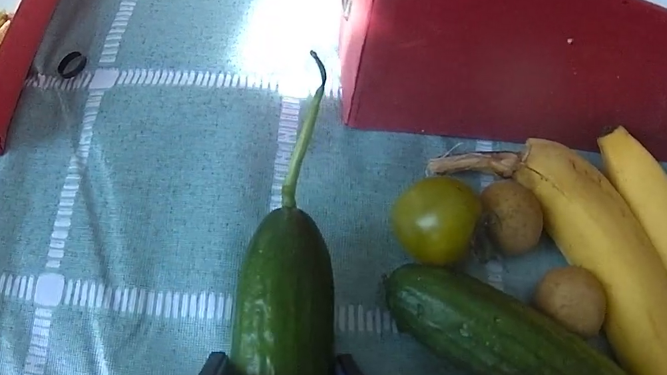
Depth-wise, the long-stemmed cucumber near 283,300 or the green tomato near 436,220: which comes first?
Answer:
the long-stemmed cucumber
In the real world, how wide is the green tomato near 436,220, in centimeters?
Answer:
~3.1 cm
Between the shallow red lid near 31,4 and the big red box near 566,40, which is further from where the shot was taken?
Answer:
the shallow red lid
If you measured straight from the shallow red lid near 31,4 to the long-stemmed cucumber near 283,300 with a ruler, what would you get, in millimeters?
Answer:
~194 mm
